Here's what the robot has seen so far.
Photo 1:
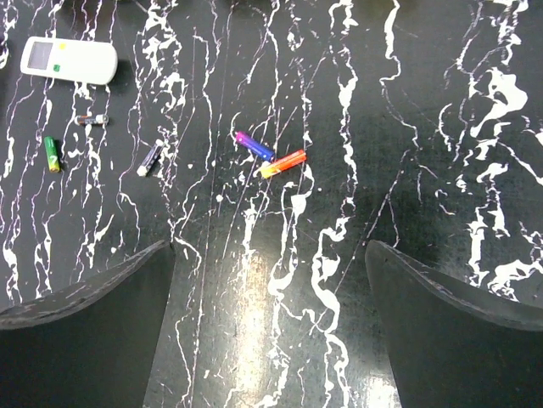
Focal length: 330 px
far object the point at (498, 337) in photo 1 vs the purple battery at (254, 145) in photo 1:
purple battery at (254, 145) in photo 1
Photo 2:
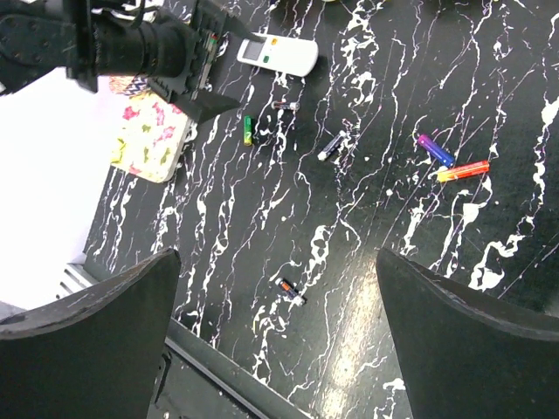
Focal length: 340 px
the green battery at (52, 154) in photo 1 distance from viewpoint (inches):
15.5
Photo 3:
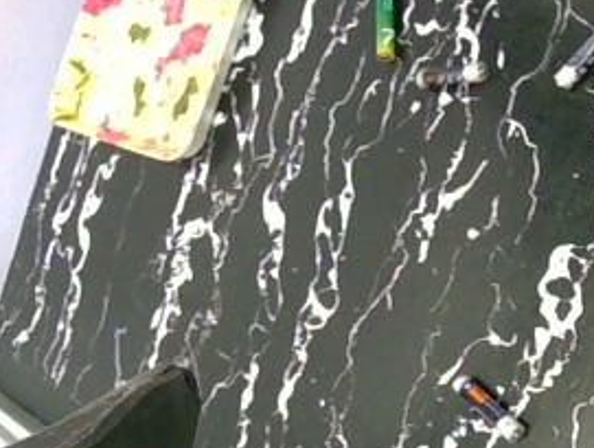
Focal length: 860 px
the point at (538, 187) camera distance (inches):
16.4
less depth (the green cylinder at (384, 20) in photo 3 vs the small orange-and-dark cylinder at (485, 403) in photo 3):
small orange-and-dark cylinder
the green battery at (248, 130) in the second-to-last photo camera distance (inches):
19.3
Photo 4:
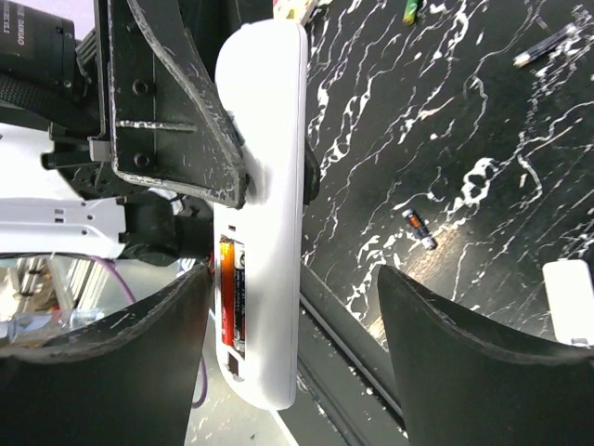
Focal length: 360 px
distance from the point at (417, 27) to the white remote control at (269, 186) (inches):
13.6
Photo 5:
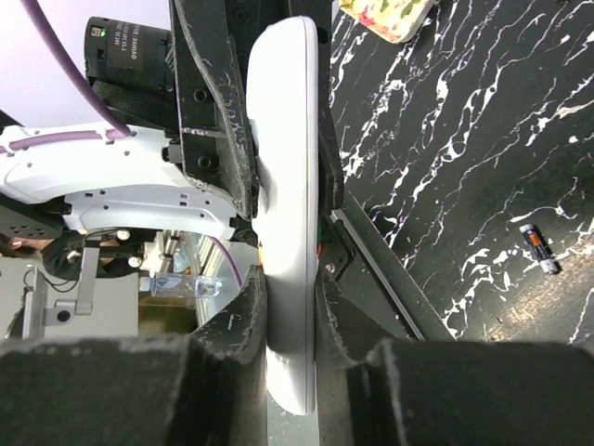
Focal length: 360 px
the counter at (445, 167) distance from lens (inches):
15.3
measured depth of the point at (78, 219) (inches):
16.1
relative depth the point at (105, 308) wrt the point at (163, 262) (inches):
39.0
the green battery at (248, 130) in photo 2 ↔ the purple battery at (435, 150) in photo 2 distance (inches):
10.2
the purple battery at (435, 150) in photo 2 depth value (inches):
13.2
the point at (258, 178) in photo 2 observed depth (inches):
18.6
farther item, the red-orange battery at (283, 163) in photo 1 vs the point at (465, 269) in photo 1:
red-orange battery at (283, 163) in photo 1
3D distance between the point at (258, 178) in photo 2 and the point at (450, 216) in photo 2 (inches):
9.8
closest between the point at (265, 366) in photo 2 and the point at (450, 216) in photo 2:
point at (450, 216) in photo 2
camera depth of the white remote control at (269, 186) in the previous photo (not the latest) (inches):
4.7
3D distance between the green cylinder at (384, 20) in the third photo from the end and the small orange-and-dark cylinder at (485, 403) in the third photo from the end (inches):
9.3
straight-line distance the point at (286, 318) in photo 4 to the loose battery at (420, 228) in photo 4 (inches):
9.7
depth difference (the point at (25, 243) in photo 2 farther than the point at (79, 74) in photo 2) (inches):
14.0
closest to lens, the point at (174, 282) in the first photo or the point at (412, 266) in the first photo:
point at (412, 266) in the first photo
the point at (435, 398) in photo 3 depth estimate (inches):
17.1
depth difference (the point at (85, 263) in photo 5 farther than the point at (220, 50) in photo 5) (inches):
24.3
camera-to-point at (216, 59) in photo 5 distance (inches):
5.3
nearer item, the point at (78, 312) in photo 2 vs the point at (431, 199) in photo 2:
point at (78, 312) in photo 2
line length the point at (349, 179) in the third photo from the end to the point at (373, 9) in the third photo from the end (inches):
4.2
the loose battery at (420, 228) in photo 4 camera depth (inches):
13.5
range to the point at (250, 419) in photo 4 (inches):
18.4
